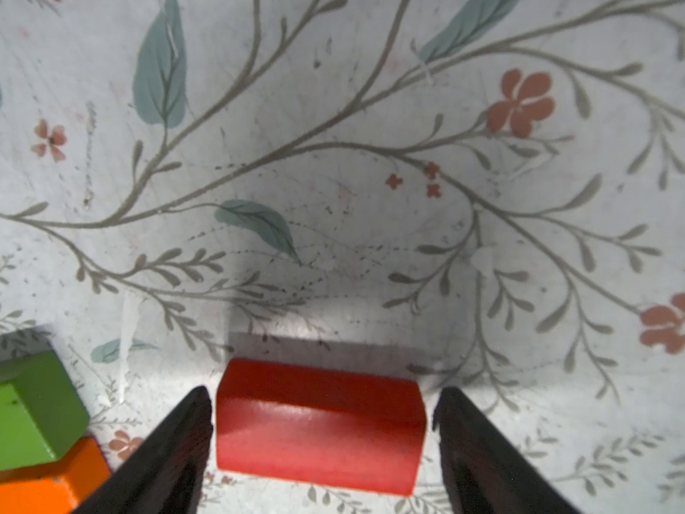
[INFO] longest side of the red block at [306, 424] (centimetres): 5.8
